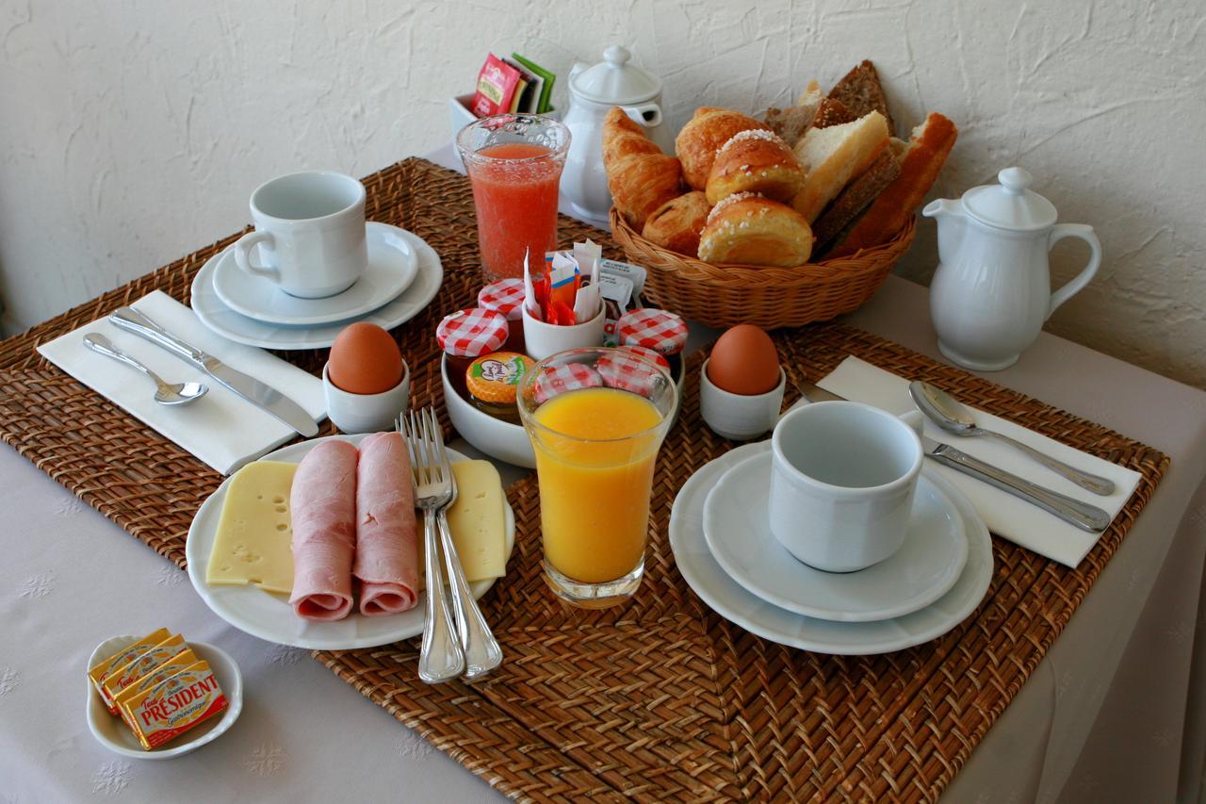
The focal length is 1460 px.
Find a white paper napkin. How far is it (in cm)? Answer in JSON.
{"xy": [1002, 456], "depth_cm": 89.8}
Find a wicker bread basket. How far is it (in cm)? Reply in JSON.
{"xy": [758, 284], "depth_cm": 95.9}
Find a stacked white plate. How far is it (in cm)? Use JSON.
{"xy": [822, 597], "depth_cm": 77.7}
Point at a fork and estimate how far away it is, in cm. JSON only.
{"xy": [438, 612], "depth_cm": 76.9}
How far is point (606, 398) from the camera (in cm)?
80.6
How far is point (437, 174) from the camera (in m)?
1.234
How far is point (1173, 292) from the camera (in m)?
1.042
